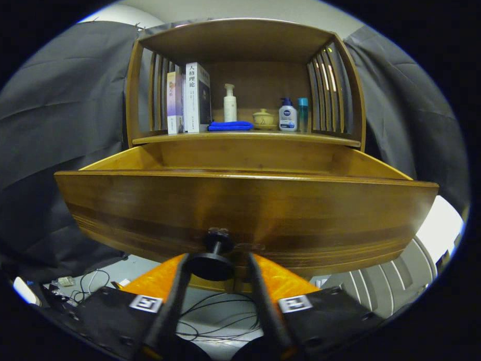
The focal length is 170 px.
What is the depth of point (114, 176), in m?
0.14
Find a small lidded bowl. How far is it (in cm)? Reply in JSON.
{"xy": [263, 119], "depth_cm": 48.8}
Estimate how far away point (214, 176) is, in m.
0.12
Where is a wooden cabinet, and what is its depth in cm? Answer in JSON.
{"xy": [244, 79], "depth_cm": 52.8}
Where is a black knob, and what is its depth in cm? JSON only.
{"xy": [212, 262], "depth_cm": 12.1}
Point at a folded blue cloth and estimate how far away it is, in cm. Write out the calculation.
Location: (229, 126)
Edges: (207, 126), (253, 125)
Size in pixels = sqrt((253 - 207)^2 + (126 - 125)^2) = 46 px
Actual size: about 13.6 cm
Distance from the camera = focal length * actual size / size in pixels = 170 * 13.6 / 46 = 50.3 cm
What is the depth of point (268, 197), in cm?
12.3
